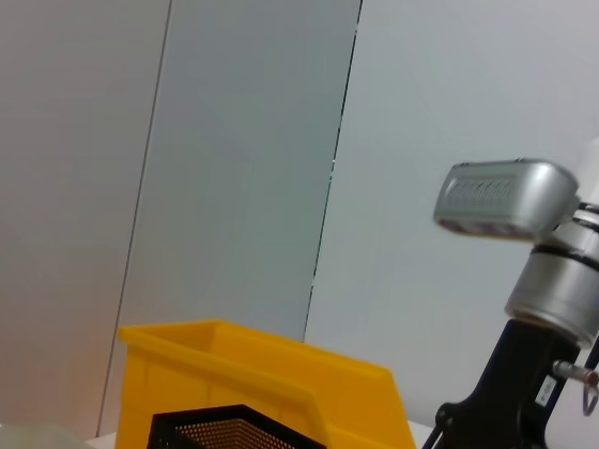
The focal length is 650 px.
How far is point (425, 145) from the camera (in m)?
0.92
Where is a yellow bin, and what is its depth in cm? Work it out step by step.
Position in the image: (339, 400)
Endpoints: (122, 395), (398, 395)
Apparent size = 398 - 122 = 276 px
Actual size: about 22.6 cm
Distance = focal length * actual size / apparent size = 650 * 22.6 / 276 = 53.2 cm
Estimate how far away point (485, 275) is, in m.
0.88
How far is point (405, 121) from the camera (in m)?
0.94
